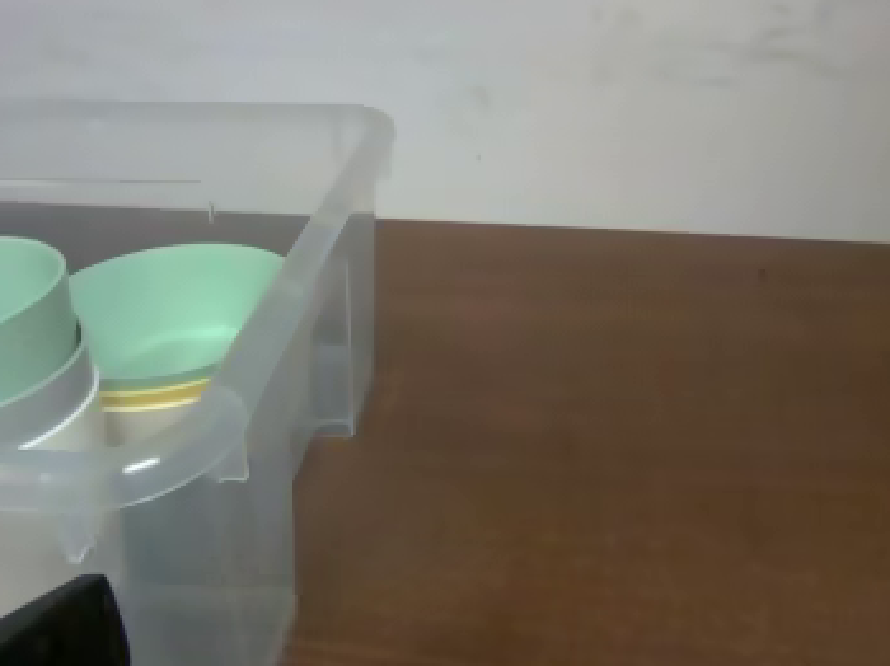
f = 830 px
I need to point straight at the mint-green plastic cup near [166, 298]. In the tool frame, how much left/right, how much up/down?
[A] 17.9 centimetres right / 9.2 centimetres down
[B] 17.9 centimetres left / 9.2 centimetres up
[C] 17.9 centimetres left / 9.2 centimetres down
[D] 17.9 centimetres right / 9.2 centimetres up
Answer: [C] 17.9 centimetres left / 9.2 centimetres down
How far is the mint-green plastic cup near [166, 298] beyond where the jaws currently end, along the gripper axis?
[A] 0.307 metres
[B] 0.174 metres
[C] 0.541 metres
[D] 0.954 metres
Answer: [A] 0.307 metres
